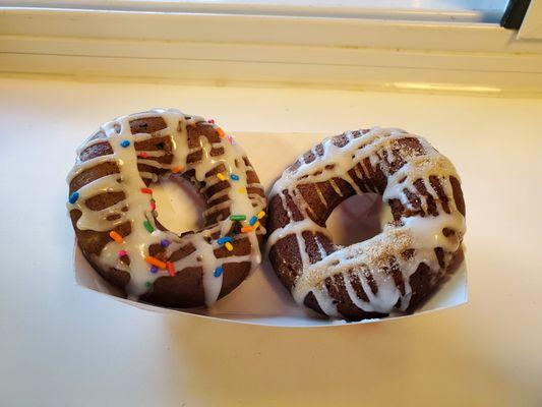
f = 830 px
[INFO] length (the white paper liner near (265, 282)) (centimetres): 16.8
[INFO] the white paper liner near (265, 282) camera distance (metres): 0.357
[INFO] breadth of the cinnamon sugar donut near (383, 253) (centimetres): 8.4
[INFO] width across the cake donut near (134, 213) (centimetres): 8.4
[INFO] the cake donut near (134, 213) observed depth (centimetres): 33.0
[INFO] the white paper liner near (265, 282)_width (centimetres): 8.2
